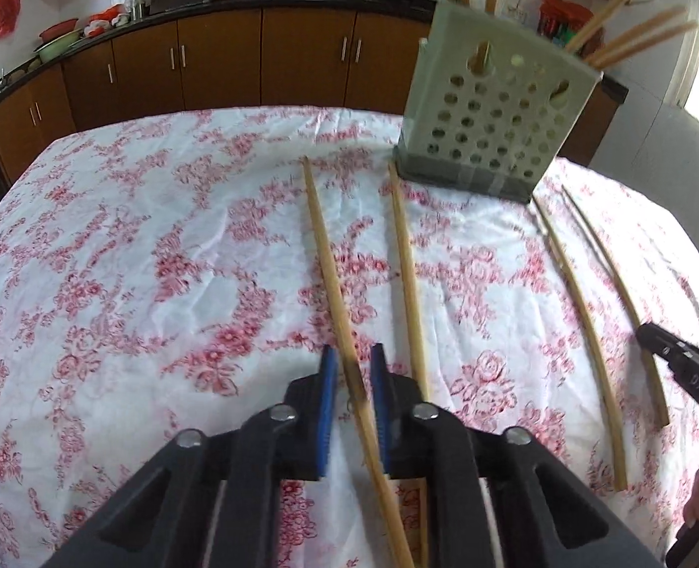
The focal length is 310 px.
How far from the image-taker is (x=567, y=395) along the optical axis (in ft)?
0.429

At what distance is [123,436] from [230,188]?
0.170m

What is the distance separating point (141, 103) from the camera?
1.023 metres

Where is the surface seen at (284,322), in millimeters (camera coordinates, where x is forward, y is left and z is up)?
(141, 31, -18)

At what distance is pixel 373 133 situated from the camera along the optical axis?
0.886ft

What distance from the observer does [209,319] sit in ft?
0.446

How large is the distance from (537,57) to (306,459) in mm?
240

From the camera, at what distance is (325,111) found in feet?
0.957

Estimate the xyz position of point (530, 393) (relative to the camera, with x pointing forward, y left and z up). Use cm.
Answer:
(13.1, -9.4, -5.7)

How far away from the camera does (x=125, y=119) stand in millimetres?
1065

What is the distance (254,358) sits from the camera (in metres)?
0.128

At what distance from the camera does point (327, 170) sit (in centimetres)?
22.1

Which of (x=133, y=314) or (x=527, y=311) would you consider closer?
(x=133, y=314)

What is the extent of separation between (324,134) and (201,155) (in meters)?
0.113

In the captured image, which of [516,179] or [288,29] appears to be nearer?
[516,179]

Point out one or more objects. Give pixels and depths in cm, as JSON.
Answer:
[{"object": "table", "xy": [105, 253], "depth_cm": 14.9}]

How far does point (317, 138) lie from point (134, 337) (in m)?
0.217

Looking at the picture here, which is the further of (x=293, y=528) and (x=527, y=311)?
(x=527, y=311)
